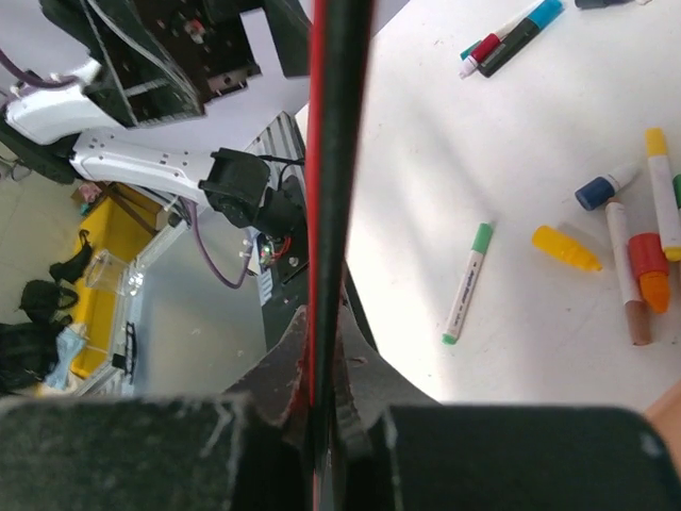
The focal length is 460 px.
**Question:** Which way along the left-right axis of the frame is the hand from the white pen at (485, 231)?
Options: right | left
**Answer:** left

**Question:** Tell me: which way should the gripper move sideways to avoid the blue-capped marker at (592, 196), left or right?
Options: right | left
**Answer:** left

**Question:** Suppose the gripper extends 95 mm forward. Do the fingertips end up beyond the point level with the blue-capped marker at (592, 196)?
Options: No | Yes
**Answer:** No

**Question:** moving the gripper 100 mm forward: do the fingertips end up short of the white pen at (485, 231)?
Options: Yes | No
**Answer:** Yes

